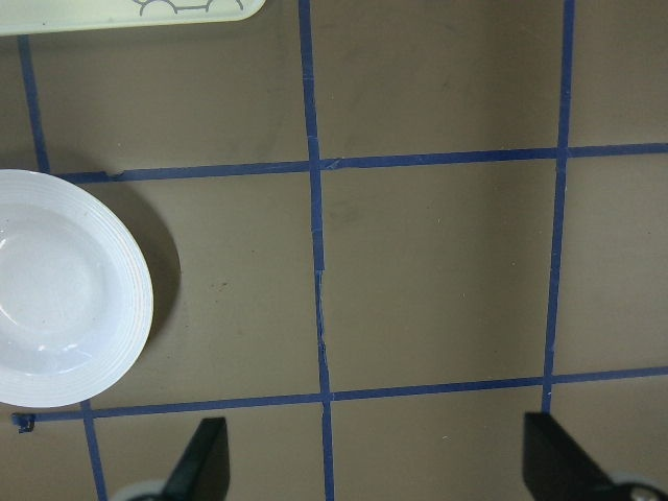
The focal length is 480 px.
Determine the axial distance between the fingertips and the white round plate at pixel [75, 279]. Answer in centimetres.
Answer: about 30.0 cm
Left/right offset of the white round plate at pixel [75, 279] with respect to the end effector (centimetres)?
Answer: left 26.0 cm
